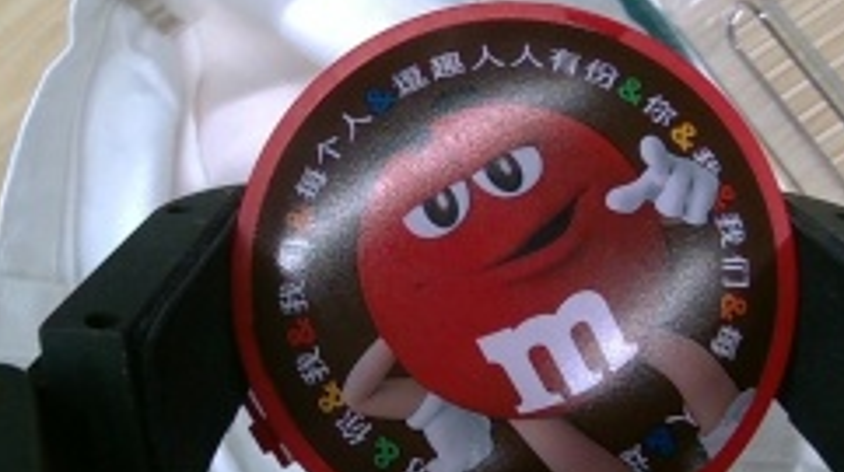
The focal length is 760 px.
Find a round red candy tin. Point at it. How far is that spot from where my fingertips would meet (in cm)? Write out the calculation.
Where the fingertips would meet: pixel (520, 292), depth ≈ 11.4 cm
Round red candy tin: pixel (513, 253), depth ≈ 8.8 cm
Ahead = object depth - fingertip depth = 8.8 - 11.4 = -2.6 cm
Right of the fingertips ≈ -0.3 cm
Down from the fingertips ≈ -0.6 cm
Total distance = sqrt(ahead^2 + right^2 + down^2) = sqrt((-2.6)^2 + (-0.3)^2 + (-0.6)^2) = 2.7 cm
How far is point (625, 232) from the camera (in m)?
0.089
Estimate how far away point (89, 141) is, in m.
0.254
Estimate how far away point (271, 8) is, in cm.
27.1
